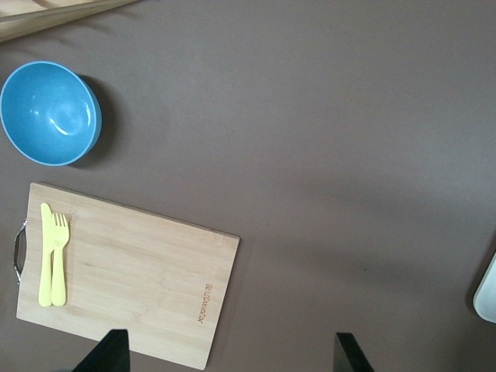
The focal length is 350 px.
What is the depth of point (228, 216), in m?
0.535
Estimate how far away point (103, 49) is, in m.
0.491
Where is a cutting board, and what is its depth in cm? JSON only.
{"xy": [148, 274], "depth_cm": 54.9}
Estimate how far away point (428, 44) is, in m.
0.466
